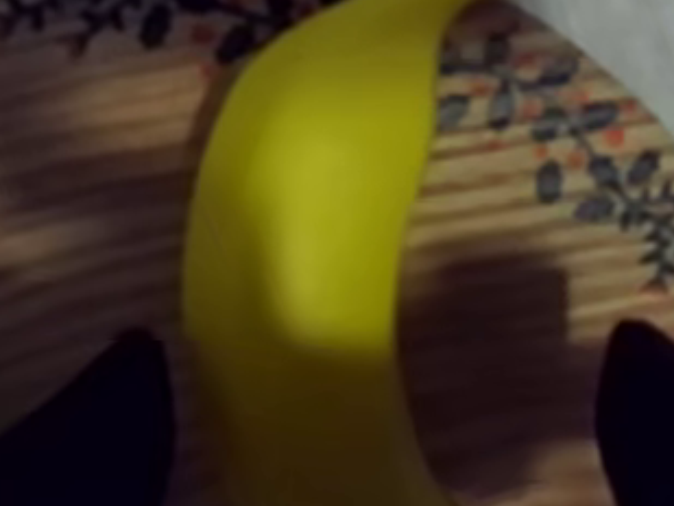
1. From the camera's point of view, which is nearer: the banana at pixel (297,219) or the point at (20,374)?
The banana at pixel (297,219), it seems.
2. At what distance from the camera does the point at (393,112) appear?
The point at (393,112) sits about 12.6 cm away.
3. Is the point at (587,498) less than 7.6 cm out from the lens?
no
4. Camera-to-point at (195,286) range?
The camera is 13.7 cm from the point at (195,286).
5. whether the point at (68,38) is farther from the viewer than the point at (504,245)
no
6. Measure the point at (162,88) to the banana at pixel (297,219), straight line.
Straight line: 4.3 cm.
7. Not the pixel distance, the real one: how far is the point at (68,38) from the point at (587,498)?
Just about 14.5 cm.
